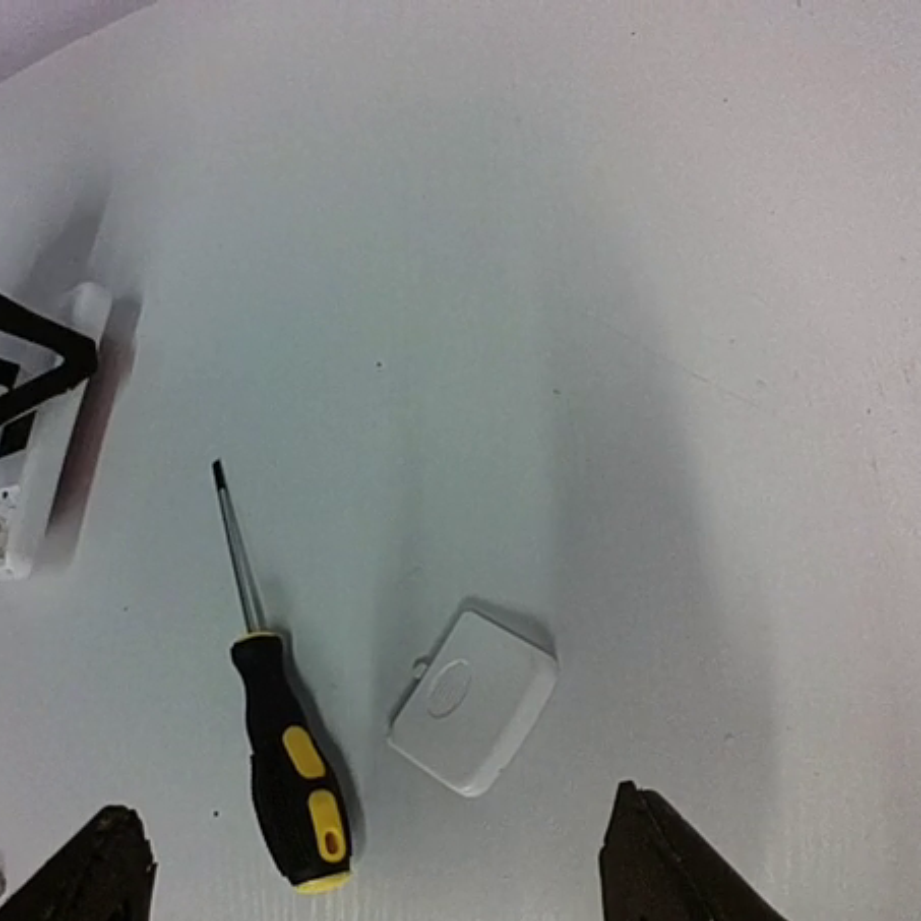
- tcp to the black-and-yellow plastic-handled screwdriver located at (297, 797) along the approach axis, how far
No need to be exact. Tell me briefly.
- That'd be 69 millimeters.
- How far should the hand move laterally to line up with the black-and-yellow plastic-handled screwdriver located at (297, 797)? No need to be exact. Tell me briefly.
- Probably 21 millimeters to the left.
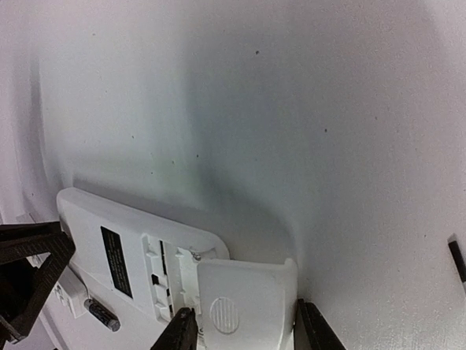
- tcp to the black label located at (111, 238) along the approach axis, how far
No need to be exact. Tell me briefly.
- That'd be 33 millimeters.
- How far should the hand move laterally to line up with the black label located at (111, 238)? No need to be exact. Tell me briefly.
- Probably 64 millimeters to the left.
